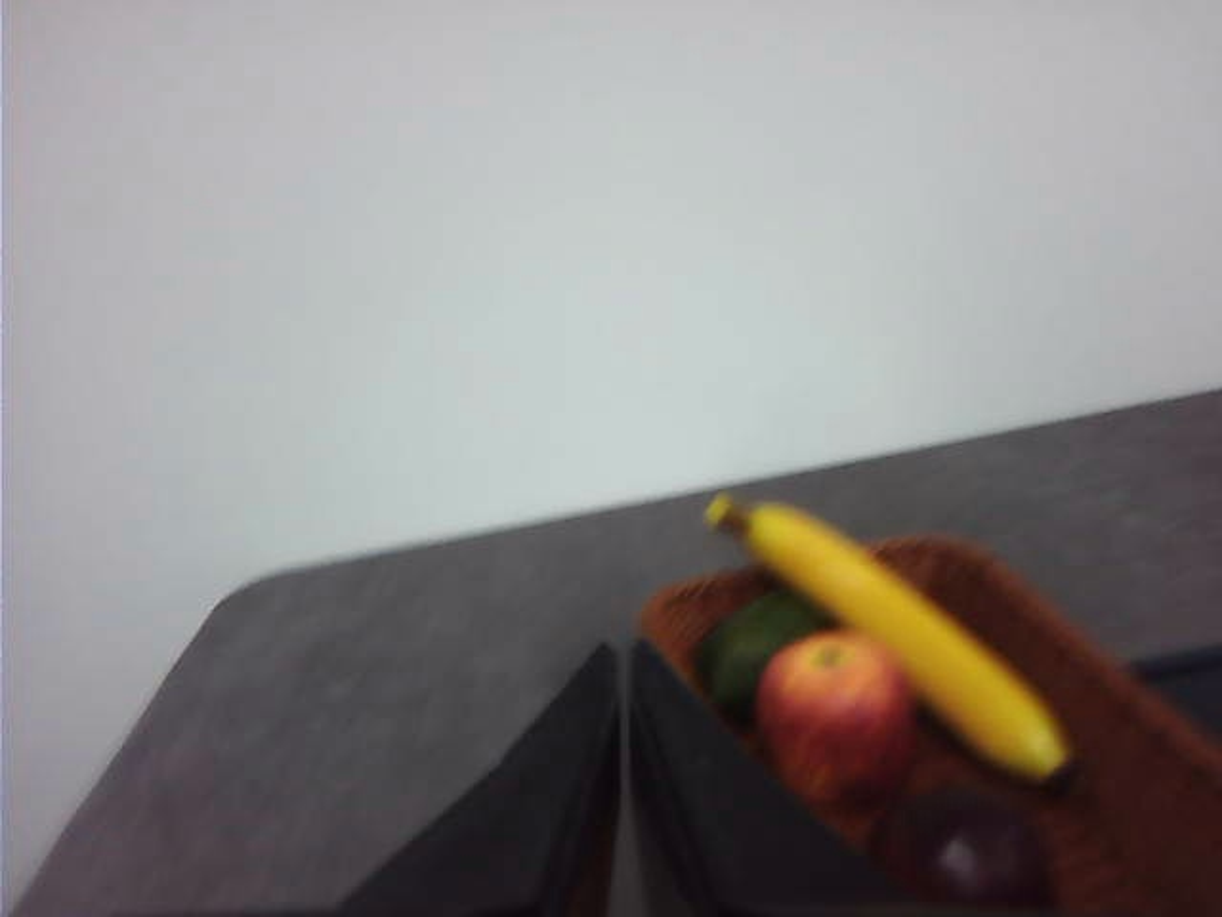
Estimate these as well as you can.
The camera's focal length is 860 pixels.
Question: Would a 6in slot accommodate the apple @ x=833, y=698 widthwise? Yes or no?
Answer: yes

